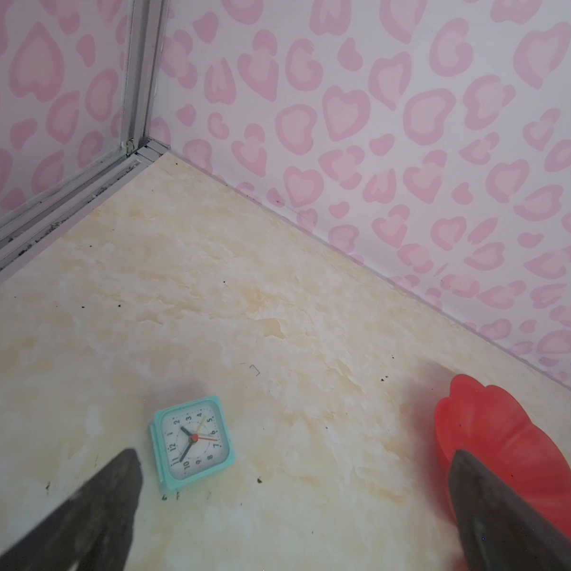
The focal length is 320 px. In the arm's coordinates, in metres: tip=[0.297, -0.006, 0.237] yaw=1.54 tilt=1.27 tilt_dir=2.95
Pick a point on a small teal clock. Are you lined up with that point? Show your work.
Small teal clock: at (191, 438)
Spot straight below the gripper: (153, 559)
Gap right in the image ≈ 0.006 m
Gap up in the image ≈ 0.074 m
Image right, in the arm's axes = (cos(yaw), sin(yaw)) = (cos(1.54), sin(1.54)) = (0.031, 1.000)
Image up, in the arm's axes = (-sin(yaw), cos(yaw)) = (-1.000, 0.031)
Move = gap right × image right + gap up × image up = 0.006 × (0.031, 1.000) + 0.074 × (-1.000, 0.031) = (-0.074, 0.008) m
Goal = tip + move = (0.297, -0.006) + (-0.074, 0.008) = (0.223, 0.002) m
Length of the move = √((-0.074)² + 0.008²) = 0.074 m
Lined up (within 0.02 m)? 0.074 ≥ 0.02, so no
